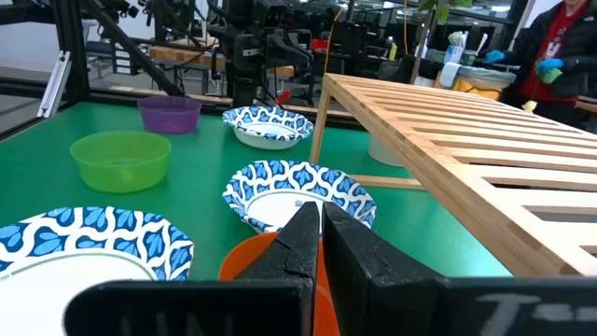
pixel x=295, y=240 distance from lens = 74 mm
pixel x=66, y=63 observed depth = 631 mm
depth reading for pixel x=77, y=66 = 658 mm
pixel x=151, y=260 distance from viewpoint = 259 mm
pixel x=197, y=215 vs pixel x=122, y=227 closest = Pixel x=122, y=227
